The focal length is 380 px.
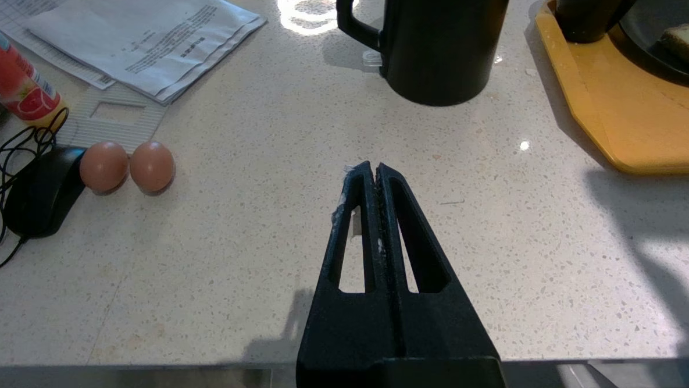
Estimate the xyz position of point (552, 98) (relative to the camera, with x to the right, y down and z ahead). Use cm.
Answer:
(24.9, -11.4, 45.3)

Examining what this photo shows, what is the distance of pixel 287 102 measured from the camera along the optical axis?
47.2 cm

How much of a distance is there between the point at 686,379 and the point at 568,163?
0.688ft

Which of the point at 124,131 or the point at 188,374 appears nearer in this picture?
the point at 188,374

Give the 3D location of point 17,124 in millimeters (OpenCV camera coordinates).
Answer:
(-412, -87, 466)

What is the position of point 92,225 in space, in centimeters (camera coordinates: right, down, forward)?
(-26.7, 3.4, 39.4)

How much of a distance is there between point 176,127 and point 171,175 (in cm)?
8.3

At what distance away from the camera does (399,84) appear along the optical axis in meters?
0.46

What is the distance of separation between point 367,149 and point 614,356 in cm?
29.2

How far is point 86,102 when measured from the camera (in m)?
0.48

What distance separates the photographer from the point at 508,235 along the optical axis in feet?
1.20

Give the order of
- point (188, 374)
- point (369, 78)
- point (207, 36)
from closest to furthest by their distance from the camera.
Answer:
1. point (188, 374)
2. point (369, 78)
3. point (207, 36)

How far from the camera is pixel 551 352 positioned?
12.23 inches

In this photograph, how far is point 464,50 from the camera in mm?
394

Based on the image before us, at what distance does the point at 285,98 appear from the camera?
0.47m

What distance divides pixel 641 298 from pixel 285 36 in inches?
20.10

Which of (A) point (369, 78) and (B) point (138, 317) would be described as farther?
(A) point (369, 78)

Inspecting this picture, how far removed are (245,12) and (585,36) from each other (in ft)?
1.54

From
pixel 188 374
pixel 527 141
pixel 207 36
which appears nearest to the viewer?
pixel 188 374

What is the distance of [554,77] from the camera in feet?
1.55

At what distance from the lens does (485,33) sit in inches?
15.21

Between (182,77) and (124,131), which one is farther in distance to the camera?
(182,77)

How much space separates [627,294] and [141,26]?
0.68 metres
